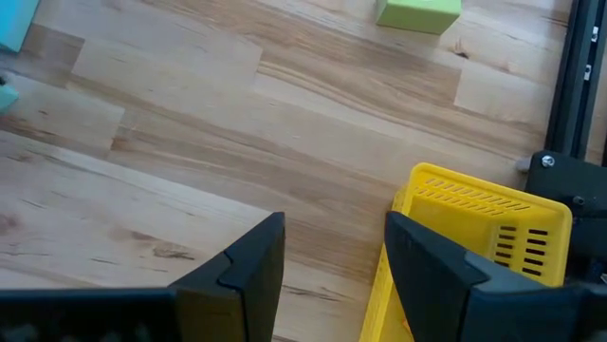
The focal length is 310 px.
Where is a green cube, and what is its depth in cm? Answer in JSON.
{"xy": [424, 15], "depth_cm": 25.2}
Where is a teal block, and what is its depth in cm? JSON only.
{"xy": [11, 43], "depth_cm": 23.5}
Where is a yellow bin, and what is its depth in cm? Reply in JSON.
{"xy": [510, 224], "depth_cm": 24.1}
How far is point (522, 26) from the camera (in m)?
0.284
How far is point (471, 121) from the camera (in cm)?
26.9
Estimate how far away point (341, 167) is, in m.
0.256
